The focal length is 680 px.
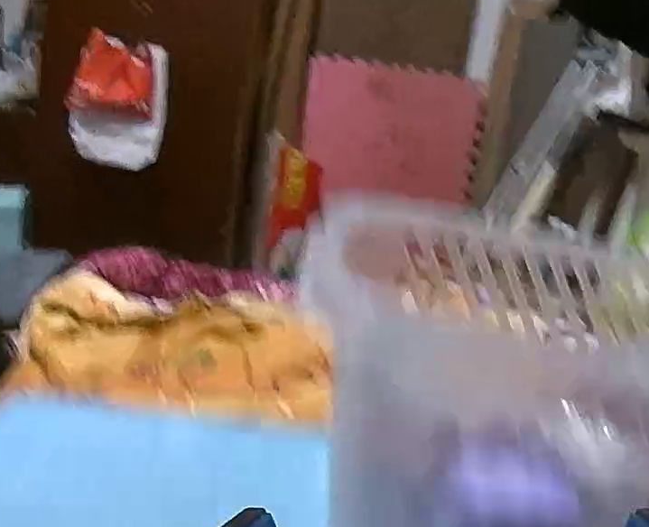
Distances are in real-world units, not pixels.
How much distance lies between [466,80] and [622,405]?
267.4cm

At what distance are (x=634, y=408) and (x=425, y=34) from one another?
2.754 meters

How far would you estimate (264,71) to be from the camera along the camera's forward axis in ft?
8.329

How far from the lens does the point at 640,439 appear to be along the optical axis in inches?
9.06

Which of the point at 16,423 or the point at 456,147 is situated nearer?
the point at 16,423

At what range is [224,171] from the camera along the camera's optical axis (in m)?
2.379

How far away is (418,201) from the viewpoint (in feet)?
9.268

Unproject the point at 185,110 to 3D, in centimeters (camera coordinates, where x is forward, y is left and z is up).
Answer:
(232.1, 50.1, 54.5)

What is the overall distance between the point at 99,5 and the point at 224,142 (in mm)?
704

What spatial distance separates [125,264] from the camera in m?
1.261

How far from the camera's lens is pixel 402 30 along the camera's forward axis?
274.8 cm

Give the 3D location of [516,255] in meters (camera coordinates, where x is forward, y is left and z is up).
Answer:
(0.389, -0.113, 0.006)

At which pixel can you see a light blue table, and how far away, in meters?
[115,475], 0.311 meters

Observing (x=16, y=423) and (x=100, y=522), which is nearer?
(x=100, y=522)

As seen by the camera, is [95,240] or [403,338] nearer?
[403,338]

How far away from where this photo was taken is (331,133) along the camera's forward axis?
2745 mm

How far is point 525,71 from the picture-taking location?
2.672 meters

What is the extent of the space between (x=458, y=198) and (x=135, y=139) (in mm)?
1352

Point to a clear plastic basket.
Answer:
(539, 303)
